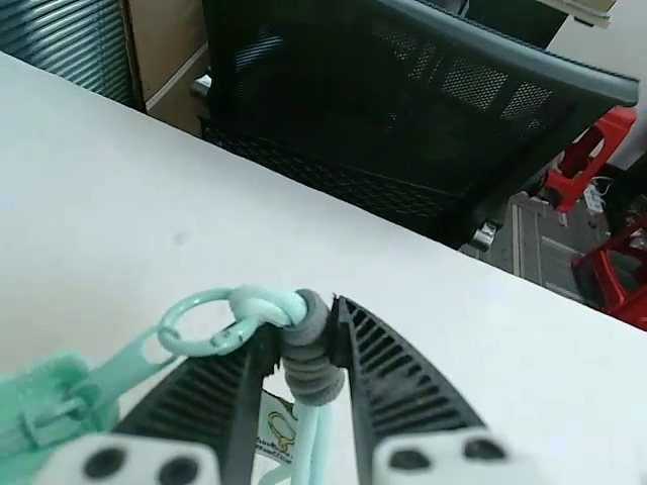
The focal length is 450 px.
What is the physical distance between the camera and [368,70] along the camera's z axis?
0.53m

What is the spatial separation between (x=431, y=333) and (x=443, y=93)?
0.29 metres

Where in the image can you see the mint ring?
(197, 318)

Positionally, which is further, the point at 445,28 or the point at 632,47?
the point at 632,47

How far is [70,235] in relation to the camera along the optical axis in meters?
0.37

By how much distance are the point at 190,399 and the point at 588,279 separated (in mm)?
1936

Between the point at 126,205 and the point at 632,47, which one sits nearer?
the point at 126,205

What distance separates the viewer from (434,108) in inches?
22.17

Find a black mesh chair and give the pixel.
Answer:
[425,112]

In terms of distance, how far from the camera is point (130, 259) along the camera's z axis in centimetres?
37.4

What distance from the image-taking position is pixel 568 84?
1.657 ft

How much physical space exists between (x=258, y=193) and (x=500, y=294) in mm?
276

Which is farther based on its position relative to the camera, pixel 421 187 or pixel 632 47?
pixel 632 47

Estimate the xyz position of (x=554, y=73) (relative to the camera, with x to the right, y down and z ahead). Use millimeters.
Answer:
(242, -186, 501)

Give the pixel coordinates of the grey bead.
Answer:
(308, 349)

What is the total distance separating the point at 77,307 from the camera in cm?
33.6

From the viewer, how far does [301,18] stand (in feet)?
1.61

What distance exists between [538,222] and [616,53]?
2.337ft

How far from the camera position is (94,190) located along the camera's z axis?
0.41 m

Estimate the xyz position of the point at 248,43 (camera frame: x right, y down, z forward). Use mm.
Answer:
(-100, -235, 540)
